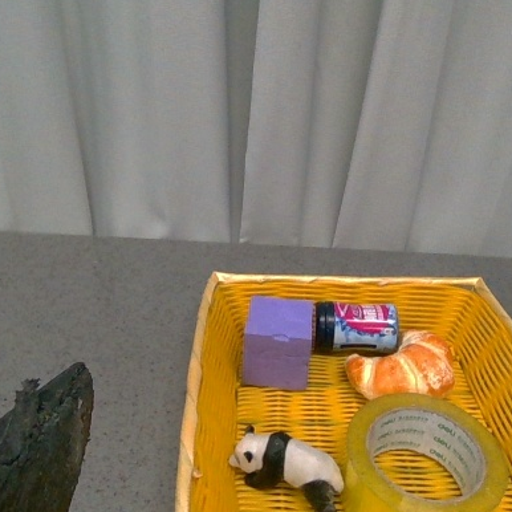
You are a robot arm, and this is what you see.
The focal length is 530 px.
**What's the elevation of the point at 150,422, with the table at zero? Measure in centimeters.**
0.0 centimetres

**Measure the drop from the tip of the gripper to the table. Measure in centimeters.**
27.5 centimetres

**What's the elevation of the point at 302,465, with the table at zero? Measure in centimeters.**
4.5 centimetres

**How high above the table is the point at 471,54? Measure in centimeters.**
24.9 centimetres

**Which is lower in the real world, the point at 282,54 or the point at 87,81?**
the point at 87,81

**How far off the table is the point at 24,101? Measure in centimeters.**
17.4 centimetres

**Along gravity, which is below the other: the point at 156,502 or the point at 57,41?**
the point at 156,502

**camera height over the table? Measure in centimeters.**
34.7 centimetres

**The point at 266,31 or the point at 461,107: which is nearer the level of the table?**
the point at 461,107

